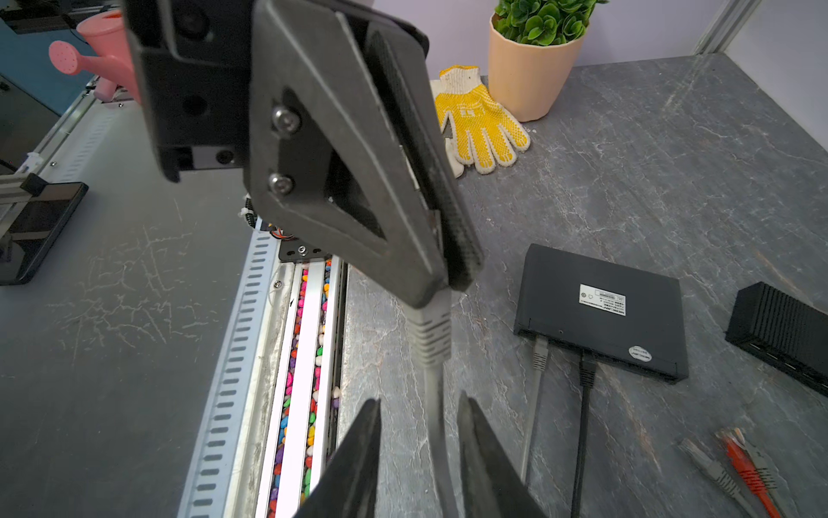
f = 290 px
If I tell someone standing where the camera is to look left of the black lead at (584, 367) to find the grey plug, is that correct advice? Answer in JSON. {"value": "yes"}
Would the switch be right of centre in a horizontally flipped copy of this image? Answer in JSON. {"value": "no"}
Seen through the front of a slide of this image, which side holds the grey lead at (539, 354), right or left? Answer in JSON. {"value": "right"}
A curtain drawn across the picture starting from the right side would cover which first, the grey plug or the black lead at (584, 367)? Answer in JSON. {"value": "the black lead"}
